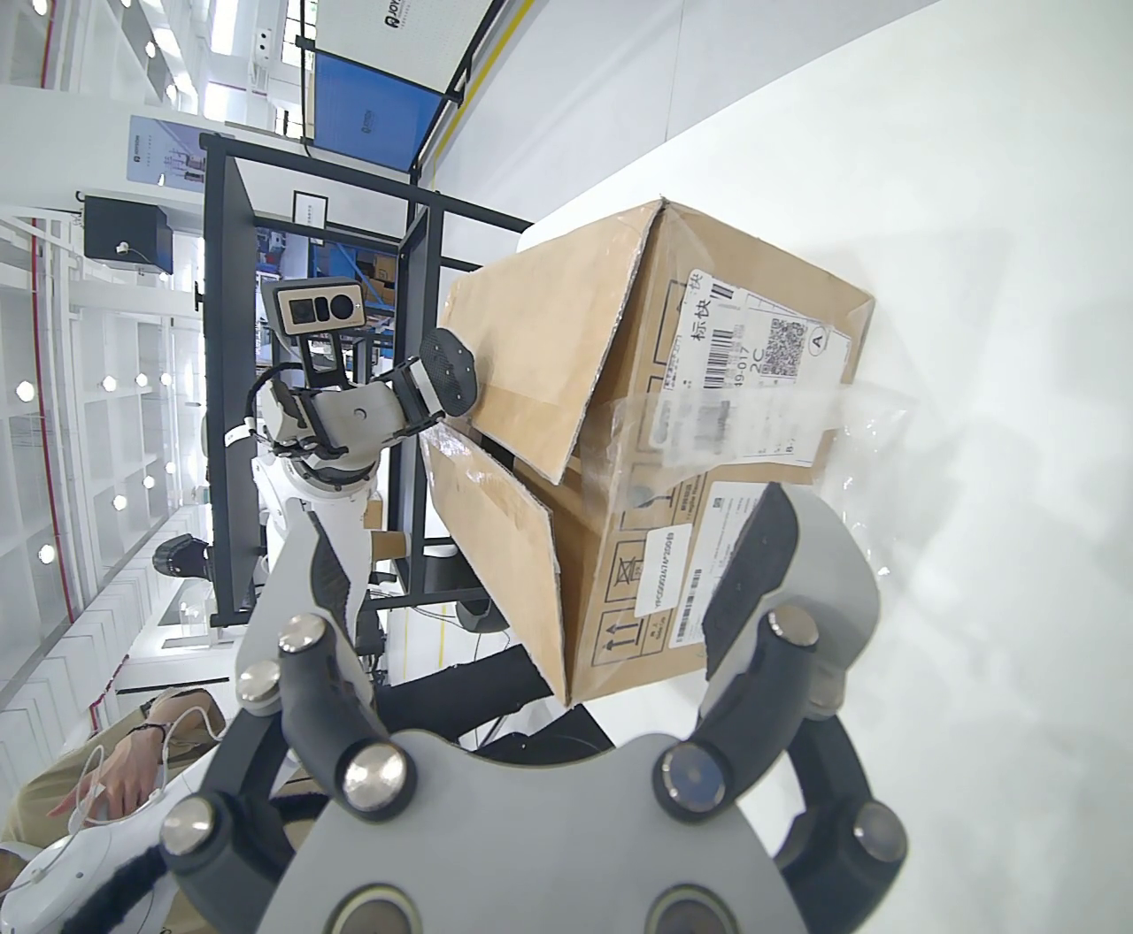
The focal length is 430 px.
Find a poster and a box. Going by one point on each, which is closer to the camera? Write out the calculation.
Poster: at (166, 154), depth: about 246.2 cm
Box: at (591, 335), depth: about 18.7 cm
Compare the depths: 18.7 < 246.2
Closer: box
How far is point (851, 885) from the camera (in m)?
0.05
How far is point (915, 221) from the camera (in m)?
0.22
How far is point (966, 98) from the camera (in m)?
0.19
